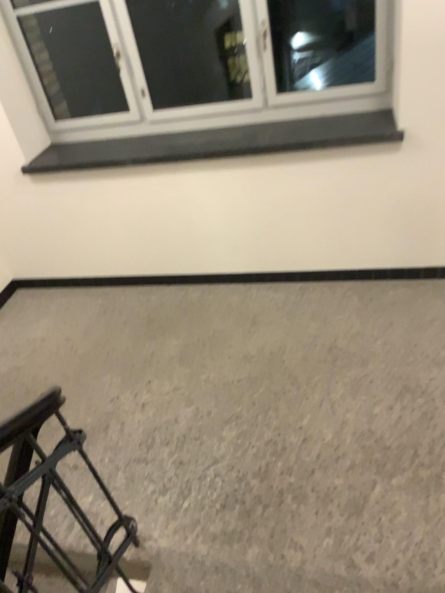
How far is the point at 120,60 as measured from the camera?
3031 mm

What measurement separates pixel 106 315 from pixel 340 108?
6.81ft

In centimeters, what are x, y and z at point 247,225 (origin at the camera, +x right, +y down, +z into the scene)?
(17, -43, 318)

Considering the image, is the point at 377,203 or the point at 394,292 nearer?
the point at 377,203

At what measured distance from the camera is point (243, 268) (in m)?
3.38

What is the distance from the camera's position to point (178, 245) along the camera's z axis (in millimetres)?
3387

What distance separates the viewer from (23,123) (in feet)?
10.4

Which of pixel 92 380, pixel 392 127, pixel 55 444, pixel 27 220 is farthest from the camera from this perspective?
pixel 27 220

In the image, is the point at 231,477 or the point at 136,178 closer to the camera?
the point at 231,477

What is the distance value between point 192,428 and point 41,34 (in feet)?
9.30

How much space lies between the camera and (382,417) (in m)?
2.39

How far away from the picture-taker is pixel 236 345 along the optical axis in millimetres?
3006

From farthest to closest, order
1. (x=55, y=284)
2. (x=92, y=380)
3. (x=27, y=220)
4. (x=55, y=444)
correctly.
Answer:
1. (x=55, y=284)
2. (x=27, y=220)
3. (x=92, y=380)
4. (x=55, y=444)

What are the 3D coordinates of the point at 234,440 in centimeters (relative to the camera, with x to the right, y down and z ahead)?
(6, 75, 244)

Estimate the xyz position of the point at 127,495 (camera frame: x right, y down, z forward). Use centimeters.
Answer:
(-44, 96, 229)

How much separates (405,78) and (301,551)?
7.55 ft

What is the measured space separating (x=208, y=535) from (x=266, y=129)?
89.4 inches

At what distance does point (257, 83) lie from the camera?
9.62 ft

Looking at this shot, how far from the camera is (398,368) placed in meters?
2.61

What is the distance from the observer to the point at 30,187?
337 cm

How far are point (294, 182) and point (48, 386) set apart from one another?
1944mm

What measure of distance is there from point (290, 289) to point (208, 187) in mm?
887

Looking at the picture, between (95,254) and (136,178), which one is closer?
(136,178)
